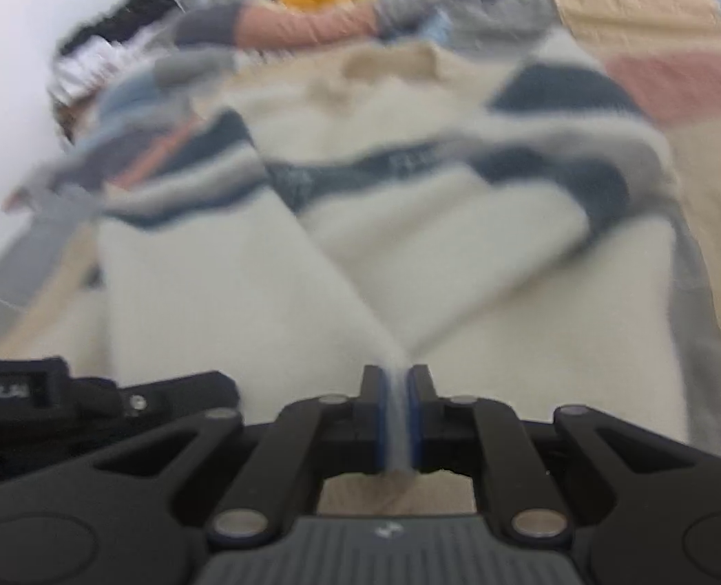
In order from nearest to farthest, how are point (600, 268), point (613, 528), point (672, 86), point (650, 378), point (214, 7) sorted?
point (613, 528), point (650, 378), point (600, 268), point (672, 86), point (214, 7)

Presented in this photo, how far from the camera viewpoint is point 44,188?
63.5 centimetres

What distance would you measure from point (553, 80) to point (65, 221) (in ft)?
1.822

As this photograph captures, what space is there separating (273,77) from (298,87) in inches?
6.47

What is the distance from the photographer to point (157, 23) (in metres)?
1.279

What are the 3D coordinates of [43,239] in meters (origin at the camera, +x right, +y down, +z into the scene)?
(-0.384, -0.058, 0.534)

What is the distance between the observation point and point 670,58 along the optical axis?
47.4 centimetres

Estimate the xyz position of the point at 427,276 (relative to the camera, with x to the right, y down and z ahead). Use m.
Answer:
(0.034, -0.008, 0.262)

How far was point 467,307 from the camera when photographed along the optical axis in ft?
0.775

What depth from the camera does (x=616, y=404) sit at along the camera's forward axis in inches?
6.79

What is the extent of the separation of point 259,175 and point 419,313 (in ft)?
0.827

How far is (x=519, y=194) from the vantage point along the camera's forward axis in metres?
0.276

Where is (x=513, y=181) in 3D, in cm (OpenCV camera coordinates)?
(9.0, -6.5, 28.9)

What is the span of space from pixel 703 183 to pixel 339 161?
0.307 m

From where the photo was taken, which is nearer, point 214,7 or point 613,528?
point 613,528

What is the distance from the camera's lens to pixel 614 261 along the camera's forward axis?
0.228m

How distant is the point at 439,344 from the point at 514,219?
0.278 feet

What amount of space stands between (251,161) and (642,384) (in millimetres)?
387

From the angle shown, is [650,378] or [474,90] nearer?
[650,378]

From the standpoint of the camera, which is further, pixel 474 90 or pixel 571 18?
pixel 571 18

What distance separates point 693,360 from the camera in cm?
21.6

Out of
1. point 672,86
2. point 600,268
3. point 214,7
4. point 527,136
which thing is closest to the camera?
point 600,268

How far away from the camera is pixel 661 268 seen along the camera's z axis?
21.5 centimetres
